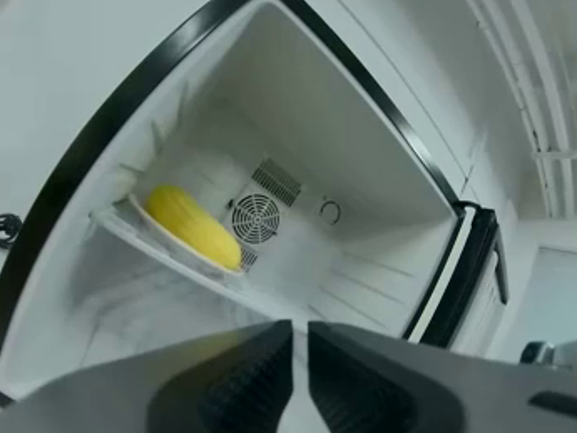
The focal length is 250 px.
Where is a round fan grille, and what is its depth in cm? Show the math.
Location: (255, 221)
Endpoints: (255, 194), (255, 243)
Apparent size = 243 - 194 = 49 px
Actual size ≈ 8.0 cm
Depth = focal length · actual size / apparent size = 250 · 8.0 / 49 = 40.8 cm
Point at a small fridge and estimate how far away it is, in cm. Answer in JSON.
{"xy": [255, 111], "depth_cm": 36.9}
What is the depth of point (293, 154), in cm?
43.6
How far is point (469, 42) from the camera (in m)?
1.521
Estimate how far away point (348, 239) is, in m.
0.475
